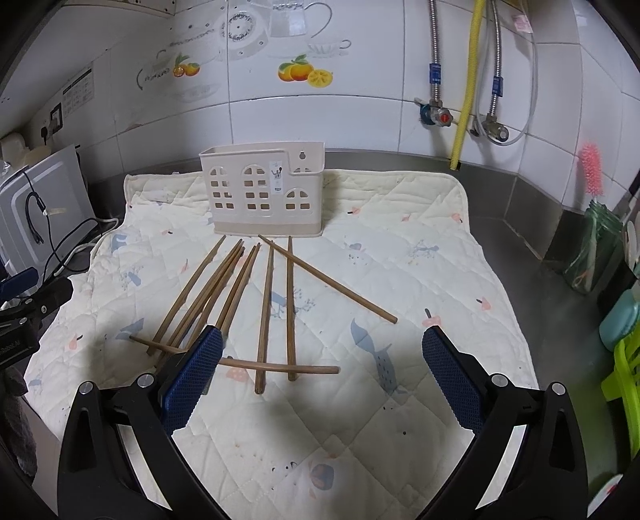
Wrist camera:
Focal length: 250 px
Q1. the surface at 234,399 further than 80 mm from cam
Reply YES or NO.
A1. YES

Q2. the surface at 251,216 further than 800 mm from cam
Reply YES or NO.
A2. NO

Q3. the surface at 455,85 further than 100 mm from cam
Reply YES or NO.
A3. YES

